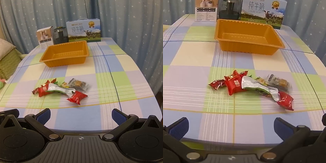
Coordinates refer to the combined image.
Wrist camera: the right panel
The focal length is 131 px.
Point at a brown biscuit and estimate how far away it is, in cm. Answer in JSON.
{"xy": [278, 82], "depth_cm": 37.1}
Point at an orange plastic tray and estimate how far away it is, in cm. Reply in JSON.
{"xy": [249, 37], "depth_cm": 59.4}
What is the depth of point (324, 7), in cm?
66.9
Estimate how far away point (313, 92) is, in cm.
39.8
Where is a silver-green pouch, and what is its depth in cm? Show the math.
Location: (252, 85)
Endpoints: (241, 81), (278, 95)
Span in the image = √((278 − 241)² + (95 − 81)²) = 40 px
Actual span ≈ 11.3 cm
Depth = focal length × actual span / span in the image = 131 × 11.3 / 40 = 37.0 cm
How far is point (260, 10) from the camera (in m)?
0.676
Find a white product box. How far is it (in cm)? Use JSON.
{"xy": [206, 6], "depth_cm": 64.4}
